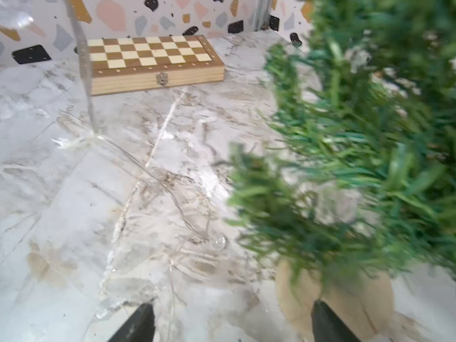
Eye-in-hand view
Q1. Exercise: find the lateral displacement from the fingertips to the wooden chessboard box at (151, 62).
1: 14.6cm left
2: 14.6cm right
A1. 1: 14.6cm left

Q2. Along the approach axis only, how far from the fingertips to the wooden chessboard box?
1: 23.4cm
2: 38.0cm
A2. 2: 38.0cm

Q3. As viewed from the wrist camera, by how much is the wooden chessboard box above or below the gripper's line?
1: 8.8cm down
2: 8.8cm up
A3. 2: 8.8cm up

